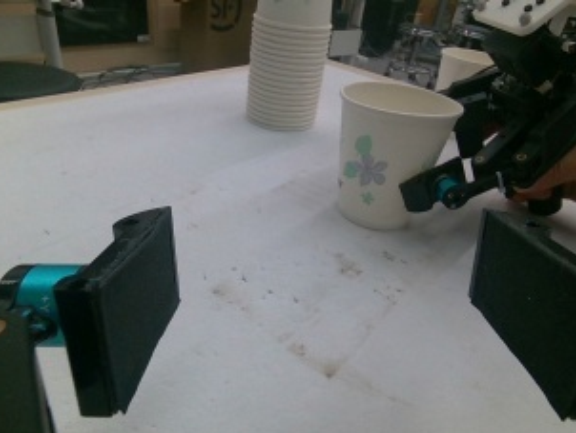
| width across the cup at pixel x=399, y=117 | 6 cm |
| the cup at pixel x=399, y=117 estimated length | 10 cm |
